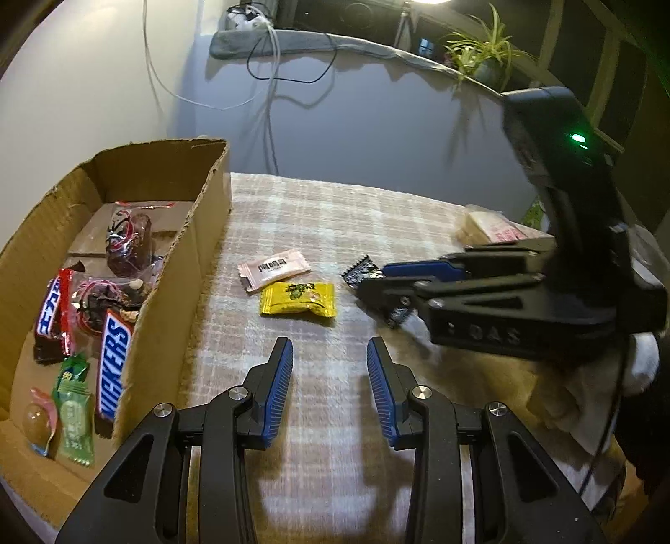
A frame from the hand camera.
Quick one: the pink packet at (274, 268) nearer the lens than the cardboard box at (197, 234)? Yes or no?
No.
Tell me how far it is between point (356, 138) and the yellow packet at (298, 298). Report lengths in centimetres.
It comes to 57.5 cm.
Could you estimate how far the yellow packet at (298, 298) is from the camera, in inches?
I'd estimate 6.1 in.
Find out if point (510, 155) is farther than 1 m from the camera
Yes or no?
No.
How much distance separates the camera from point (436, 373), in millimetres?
Somewhere near 149 mm.
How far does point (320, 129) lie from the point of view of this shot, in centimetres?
Somewhere near 56.6 cm.
